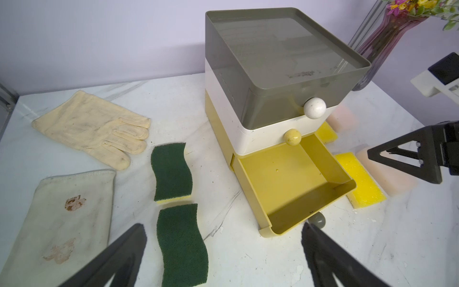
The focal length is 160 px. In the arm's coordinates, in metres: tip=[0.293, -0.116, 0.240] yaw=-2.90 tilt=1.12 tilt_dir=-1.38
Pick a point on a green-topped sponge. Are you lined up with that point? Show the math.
Green-topped sponge: pixel (183, 246)
Where the gripper would land if lowered vertically: (212, 258)
Offset right in the picture ≈ -0.050 m
Offset up in the picture ≈ 0.013 m
Picture right, in the arm's axes = (cos(yaw), sin(yaw)) = (cos(-2.90), sin(-2.90)) = (-0.971, -0.239)
Picture up, in the arm's axes = (-sin(yaw), cos(yaw)) = (0.239, -0.971)
Move = offset right × picture right + offset up × picture up = -0.050 × (-0.971, -0.239) + 0.013 × (0.239, -0.971) = (0.052, -0.001) m
New position = tip + move = (0.293, -0.116) + (0.052, -0.001) = (0.345, -0.117) m
Distance to move = √(0.052² + (-0.001)²) = 0.052 m
Lined up (within 0.02 m)? 0.052 ≥ 0.02, so no
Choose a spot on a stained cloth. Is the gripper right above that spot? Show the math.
Stained cloth: pixel (61, 216)
Where the gripper would land if lowered vertically: (212, 258)
Offset right in the picture ≈ -0.263 m
Offset up in the picture ≈ 0.056 m
Picture right, in the arm's axes = (cos(yaw), sin(yaw)) = (cos(-2.90), sin(-2.90)) = (-0.971, -0.239)
Picture up, in the arm's axes = (-sin(yaw), cos(yaw)) = (0.239, -0.971)
Move = offset right × picture right + offset up × picture up = -0.263 × (-0.971, -0.239) + 0.056 × (0.239, -0.971) = (0.269, 0.008) m
New position = tip + move = (0.293, -0.116) + (0.269, 0.008) = (0.562, -0.108) m
Distance to move = √(0.269² + 0.008²) = 0.269 m
Lined up (within 0.02 m)? 0.269 ≥ 0.02, so no
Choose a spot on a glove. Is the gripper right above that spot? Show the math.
Glove: pixel (91, 127)
Where the gripper would land if lowered vertically: (212, 258)
Offset right in the picture ≈ -0.293 m
Offset up in the picture ≈ 0.237 m
Picture right, in the arm's axes = (cos(yaw), sin(yaw)) = (cos(-2.90), sin(-2.90)) = (-0.971, -0.239)
Picture up, in the arm's axes = (-sin(yaw), cos(yaw)) = (0.239, -0.971)
Move = offset right × picture right + offset up × picture up = -0.293 × (-0.971, -0.239) + 0.237 × (0.239, -0.971) = (0.341, -0.160) m
New position = tip + move = (0.293, -0.116) + (0.341, -0.160) = (0.634, -0.276) m
Distance to move = √(0.341² + (-0.160)²) = 0.377 m
Lined up (within 0.02 m)? 0.377 ≥ 0.02, so no
